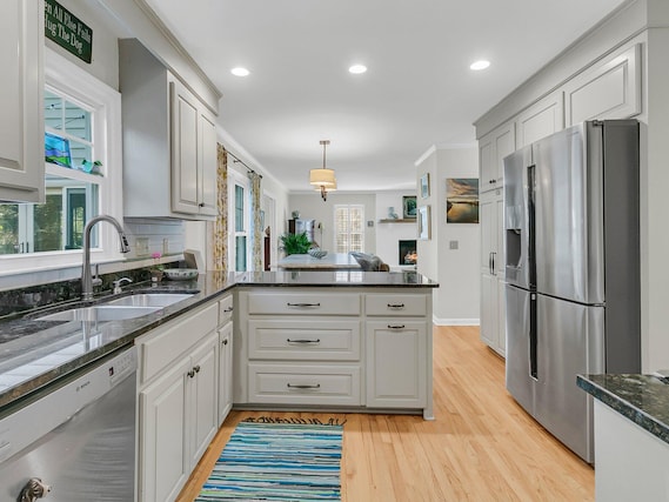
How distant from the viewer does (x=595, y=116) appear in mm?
2611

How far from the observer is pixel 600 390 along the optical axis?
781mm

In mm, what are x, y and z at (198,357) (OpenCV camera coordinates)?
(-674, 528, 1986)

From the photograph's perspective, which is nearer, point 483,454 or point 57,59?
point 57,59

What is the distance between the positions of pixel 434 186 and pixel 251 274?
3428 millimetres

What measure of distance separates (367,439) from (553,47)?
111 inches

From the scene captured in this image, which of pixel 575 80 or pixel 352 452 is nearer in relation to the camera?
pixel 352 452

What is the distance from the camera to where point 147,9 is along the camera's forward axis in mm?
2212

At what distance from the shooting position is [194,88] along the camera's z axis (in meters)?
2.93

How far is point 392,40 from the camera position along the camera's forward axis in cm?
264

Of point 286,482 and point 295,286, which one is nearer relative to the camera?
point 286,482

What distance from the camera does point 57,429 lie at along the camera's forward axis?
0.96m

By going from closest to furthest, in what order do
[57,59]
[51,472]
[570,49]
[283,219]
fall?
[51,472] → [57,59] → [570,49] → [283,219]

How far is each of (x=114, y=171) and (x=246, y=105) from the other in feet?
5.79

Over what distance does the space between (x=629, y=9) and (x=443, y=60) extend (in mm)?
1067

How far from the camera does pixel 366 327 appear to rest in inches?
106

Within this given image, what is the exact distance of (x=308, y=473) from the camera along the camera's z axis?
81.2 inches

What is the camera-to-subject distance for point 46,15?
1.81 metres

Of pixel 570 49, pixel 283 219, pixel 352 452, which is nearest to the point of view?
pixel 352 452

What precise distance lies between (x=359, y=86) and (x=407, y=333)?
2.08m

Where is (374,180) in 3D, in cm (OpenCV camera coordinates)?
(91, -161, 936)

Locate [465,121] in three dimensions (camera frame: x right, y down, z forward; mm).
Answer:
(1431, -1422, 4540)

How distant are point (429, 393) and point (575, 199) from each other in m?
1.46
